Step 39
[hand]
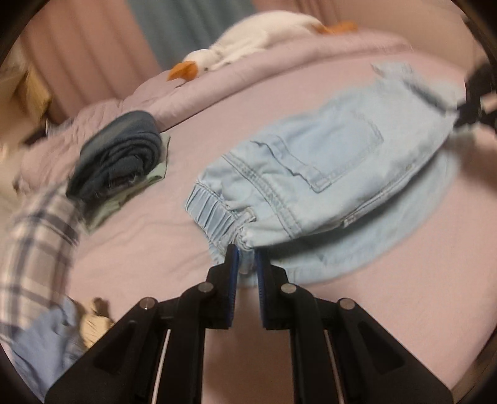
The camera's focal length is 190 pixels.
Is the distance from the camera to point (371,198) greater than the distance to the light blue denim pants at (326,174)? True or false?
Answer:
False.
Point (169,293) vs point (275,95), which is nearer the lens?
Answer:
point (169,293)
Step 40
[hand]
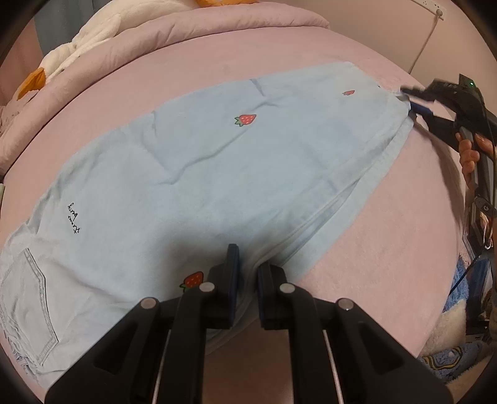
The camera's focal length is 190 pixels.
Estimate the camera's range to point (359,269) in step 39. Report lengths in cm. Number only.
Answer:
11.8
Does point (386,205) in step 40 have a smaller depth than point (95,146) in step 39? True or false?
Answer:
True.
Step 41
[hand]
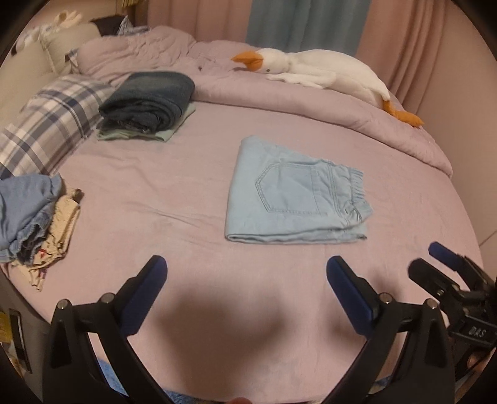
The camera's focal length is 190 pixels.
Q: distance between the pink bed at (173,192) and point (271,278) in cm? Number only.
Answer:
20.9
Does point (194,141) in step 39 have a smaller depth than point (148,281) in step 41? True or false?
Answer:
False.
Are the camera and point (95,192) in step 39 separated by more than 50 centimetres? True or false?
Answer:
False.
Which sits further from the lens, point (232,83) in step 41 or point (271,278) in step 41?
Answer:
point (232,83) in step 41
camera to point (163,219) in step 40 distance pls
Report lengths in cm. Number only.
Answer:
12.1
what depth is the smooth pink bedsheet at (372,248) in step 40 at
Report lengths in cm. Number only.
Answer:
11.8
